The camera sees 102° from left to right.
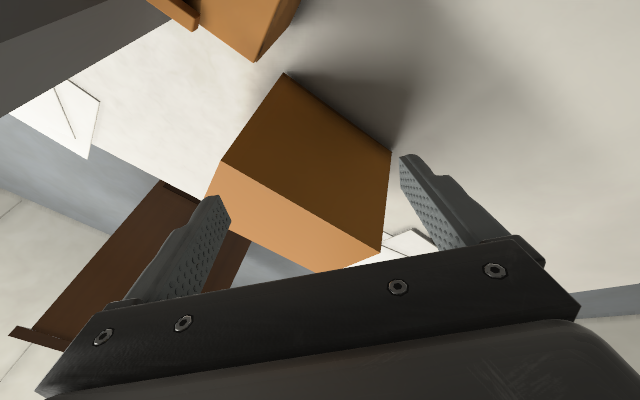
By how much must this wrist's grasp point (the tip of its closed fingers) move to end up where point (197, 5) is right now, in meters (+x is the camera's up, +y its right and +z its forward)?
(0.174, -0.107, 0.089)

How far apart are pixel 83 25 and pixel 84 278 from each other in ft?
6.262

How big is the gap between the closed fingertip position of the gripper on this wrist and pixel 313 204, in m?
0.159

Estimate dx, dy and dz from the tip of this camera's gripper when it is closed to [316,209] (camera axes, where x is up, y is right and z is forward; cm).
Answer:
(-1.7, 0.2, 15.8)

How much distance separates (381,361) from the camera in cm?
4.5

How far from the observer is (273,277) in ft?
10.610

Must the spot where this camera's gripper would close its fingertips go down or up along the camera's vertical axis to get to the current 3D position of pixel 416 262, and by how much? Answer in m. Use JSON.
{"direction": "down", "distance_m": 0.020}

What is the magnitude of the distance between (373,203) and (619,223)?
45.4 cm

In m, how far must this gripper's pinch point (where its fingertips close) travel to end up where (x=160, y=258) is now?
0.080

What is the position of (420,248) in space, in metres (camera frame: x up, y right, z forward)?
(-0.120, 0.248, 0.647)

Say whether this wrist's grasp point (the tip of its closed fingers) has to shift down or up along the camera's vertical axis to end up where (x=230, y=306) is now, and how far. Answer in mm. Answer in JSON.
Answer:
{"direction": "down", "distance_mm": 31}

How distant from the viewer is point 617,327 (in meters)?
1.997

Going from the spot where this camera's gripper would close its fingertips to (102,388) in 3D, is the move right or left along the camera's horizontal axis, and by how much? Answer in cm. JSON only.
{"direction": "left", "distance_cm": 3.9}

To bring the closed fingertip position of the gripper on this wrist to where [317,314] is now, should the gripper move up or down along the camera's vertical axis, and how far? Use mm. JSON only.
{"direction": "down", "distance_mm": 30}

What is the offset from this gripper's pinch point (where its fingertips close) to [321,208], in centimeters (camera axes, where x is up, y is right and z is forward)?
(-1.6, 0.8, 16.3)

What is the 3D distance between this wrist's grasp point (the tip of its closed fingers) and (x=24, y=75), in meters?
0.262

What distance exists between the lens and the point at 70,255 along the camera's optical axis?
10.555ft

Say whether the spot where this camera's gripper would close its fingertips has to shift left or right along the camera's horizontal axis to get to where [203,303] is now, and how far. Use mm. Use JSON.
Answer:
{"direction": "left", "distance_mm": 23}

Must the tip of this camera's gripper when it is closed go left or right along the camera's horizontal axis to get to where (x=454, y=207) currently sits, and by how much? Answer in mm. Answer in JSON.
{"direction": "right", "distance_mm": 55}

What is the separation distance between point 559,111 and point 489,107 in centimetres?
8.3
